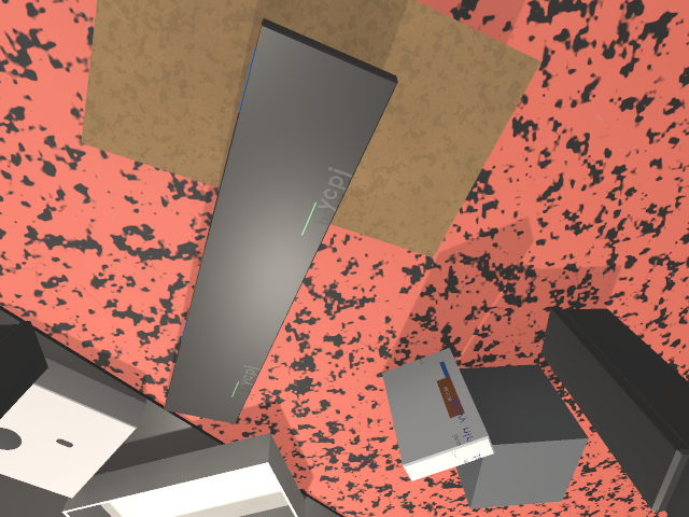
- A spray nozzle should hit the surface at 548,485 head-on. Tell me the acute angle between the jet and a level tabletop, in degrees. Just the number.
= 90
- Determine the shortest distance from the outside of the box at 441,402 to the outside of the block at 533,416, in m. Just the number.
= 0.004
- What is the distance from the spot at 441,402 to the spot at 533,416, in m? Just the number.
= 0.051
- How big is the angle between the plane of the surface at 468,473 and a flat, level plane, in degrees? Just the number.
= 90
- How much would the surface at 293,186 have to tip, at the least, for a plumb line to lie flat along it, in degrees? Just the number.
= 78
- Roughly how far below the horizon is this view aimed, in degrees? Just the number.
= 60
